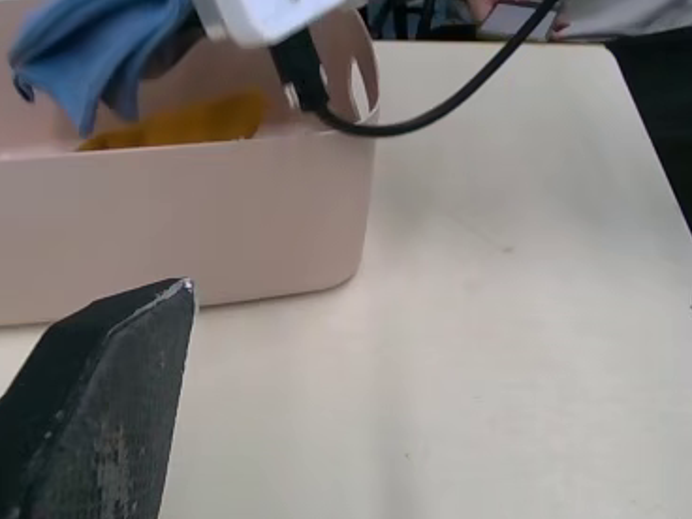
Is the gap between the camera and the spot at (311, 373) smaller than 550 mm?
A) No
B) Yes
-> B
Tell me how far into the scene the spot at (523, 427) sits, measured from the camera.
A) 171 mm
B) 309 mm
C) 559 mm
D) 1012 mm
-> B
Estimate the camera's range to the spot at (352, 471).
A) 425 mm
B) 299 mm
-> B
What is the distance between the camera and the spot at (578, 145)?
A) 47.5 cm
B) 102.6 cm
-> A
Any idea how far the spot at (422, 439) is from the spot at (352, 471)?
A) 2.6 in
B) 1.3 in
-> B
